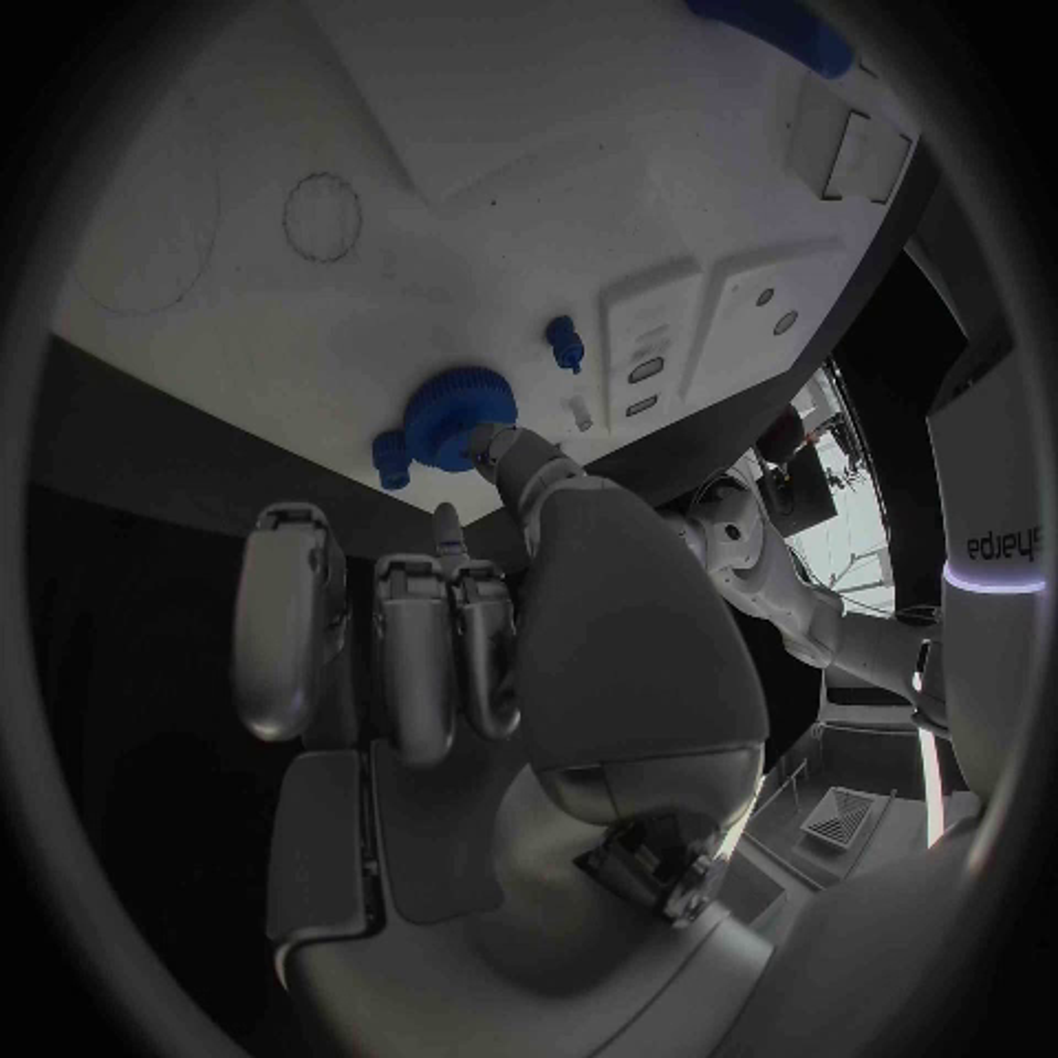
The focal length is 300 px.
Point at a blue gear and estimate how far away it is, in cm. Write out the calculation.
Pixel: (439, 419)
Edges: (416, 460), (496, 375)
Span in pixels = √((496 - 416)² + (460 - 375)²) = 117 px
True span ≈ 5.4 cm
Depth = focal length · true span / span in pixels = 300 · 5.4 / 117 = 13.8 cm
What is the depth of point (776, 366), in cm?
20.7
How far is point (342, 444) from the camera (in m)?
0.136
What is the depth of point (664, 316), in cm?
12.5
